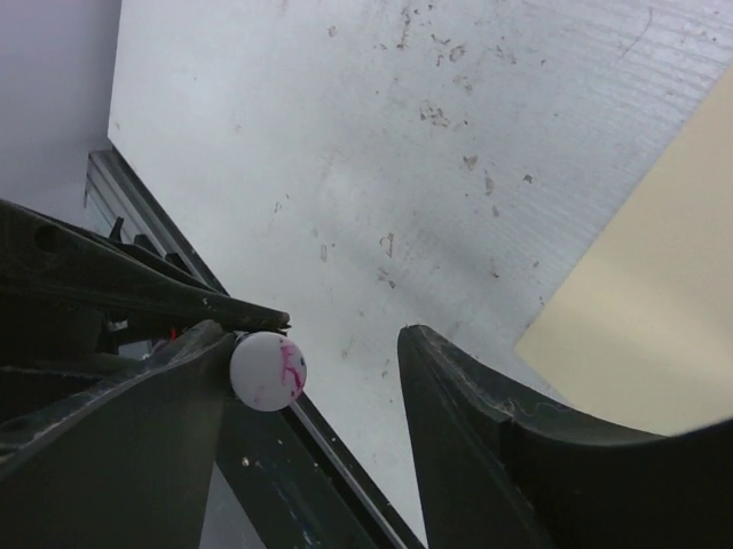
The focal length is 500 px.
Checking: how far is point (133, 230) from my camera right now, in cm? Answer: Approximately 57.9cm
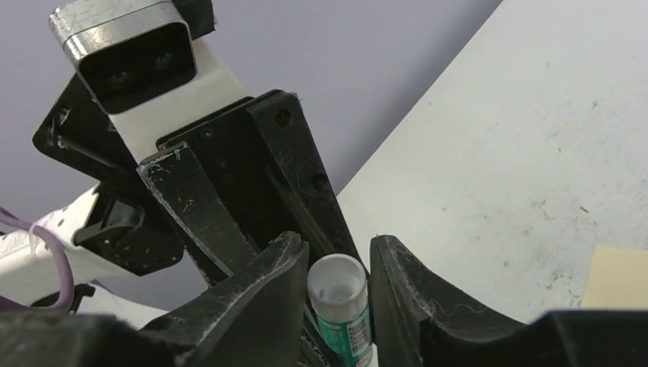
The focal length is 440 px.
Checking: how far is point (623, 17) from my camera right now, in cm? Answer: Approximately 58.5cm
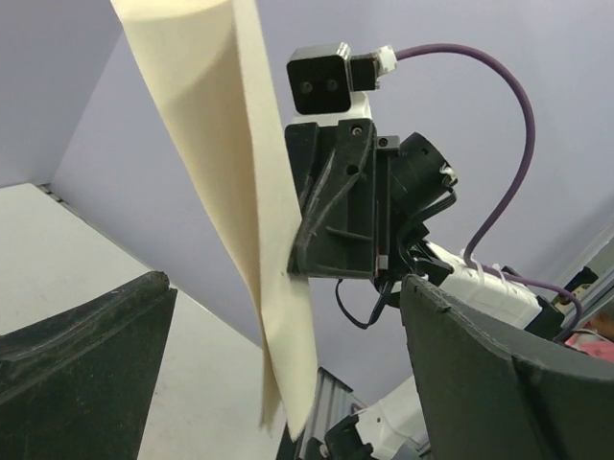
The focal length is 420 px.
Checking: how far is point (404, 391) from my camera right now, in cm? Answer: Approximately 57.3cm
